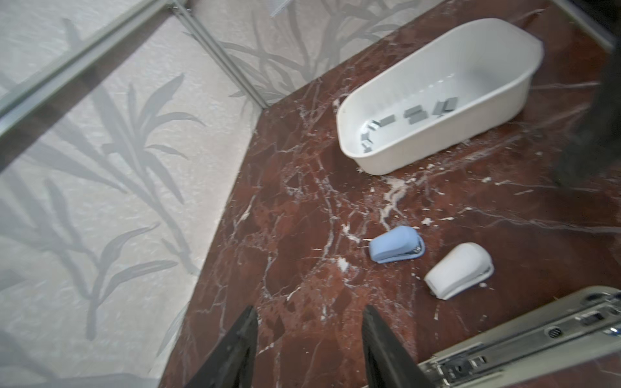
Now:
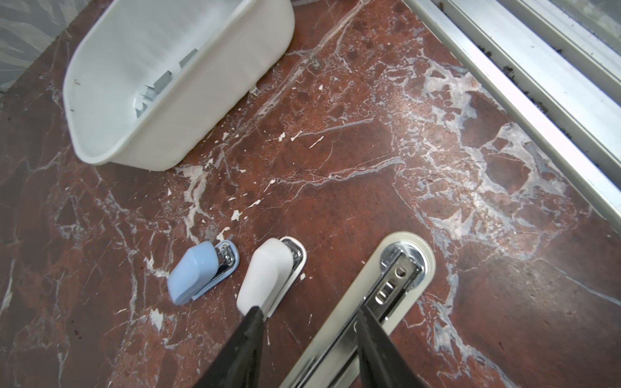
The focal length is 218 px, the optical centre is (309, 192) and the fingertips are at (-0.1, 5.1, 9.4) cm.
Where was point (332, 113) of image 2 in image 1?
[547, 175]
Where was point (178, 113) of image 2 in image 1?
[415, 143]
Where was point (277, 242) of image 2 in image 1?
[479, 246]
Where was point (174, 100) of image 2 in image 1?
[421, 135]
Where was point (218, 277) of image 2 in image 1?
[403, 256]
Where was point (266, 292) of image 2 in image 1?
[454, 280]
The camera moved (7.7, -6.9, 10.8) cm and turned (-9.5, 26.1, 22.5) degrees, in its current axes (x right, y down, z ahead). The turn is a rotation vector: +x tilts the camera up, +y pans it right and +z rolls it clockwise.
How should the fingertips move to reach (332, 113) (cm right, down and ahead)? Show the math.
In image 1: (547, 175)
Lens distortion: small
With the camera's turn undone = (547, 175) rotated by (9.5, -26.1, -22.5) degrees = (379, 94)
Disparity in x = 379 − 332 = 47 px
Pixels from centre = 379 − 309 = 70 px
Depth = (focal length × move right − pixels from centre × move ahead) ÷ disparity = (218 × 7.7 − 70 × 10.8) ÷ 47 = (1678.6 − 756) ÷ 47 = 922.6 ÷ 47 = 19.6 cm
Right of the camera ≈ 2.0 cm
Down from the camera ≈ -6.7 cm
From the fingertips = (right, down, depth) − fingertips = (2.0, -6.7, 19.6) − (-0.1, 5.1, 9.4) = (2.1, -11.8, 10.2) cm
Would the fingertips close on that exact spot? no
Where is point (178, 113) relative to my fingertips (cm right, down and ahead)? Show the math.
In image 1: (415, 143)
Lens distortion: small
With the camera's turn undone = (415, 143) rotated by (9.5, -26.1, -22.5) degrees = (281, 92)
Disparity in x = 281 − 178 = 103 px
Pixels from centre = 281 − 309 = -28 px
Depth = (focal length × move right − pixels from centre × move ahead) ÷ disparity = (218 × 7.7 − (-28) × 10.8) ÷ 103 = (1678.6 − (-302.4)) ÷ 103 = 1981 ÷ 103 = 19.2 cm
Right of the camera ≈ -11.5 cm
Down from the camera ≈ -6.6 cm
From the fingertips = (right, down, depth) − fingertips = (-11.5, -6.6, 19.2) − (-0.1, 5.1, 9.4) = (-11.4, -11.7, 9.8) cm
Would the fingertips close on that exact spot? no
